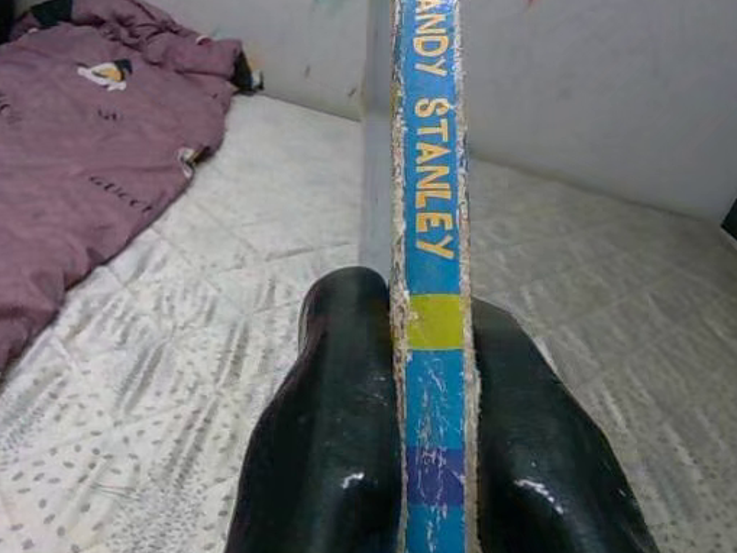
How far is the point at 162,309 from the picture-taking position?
660 millimetres

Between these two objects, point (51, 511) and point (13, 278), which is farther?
point (13, 278)

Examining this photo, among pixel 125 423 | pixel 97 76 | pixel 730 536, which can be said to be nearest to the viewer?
pixel 125 423

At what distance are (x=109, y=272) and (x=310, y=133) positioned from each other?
66.5 cm

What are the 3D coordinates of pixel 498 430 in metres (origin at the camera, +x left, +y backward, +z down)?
(-0.014, -0.063, 0.016)

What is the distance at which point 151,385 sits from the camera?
56.2 cm

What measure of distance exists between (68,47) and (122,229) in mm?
609

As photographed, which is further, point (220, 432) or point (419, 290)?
point (220, 432)

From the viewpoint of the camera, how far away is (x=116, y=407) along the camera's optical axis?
0.531 meters

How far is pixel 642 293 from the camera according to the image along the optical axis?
41.26 inches

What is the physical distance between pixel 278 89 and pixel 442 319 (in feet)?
4.679

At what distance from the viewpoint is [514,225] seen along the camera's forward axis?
1.151 m

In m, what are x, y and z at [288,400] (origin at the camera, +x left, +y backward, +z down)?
(0.009, -0.066, 0.014)

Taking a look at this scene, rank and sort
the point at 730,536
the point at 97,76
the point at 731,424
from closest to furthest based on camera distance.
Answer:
1. the point at 730,536
2. the point at 731,424
3. the point at 97,76

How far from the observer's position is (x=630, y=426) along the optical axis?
712mm

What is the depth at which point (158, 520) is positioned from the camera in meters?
0.452

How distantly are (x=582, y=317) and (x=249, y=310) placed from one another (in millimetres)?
516

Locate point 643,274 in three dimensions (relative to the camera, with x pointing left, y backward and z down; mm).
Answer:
(-530, -1130, -4)

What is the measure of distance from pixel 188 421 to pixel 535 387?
1.699 feet

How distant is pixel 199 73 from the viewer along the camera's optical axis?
4.052ft

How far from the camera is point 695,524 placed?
604mm

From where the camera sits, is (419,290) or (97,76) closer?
(419,290)
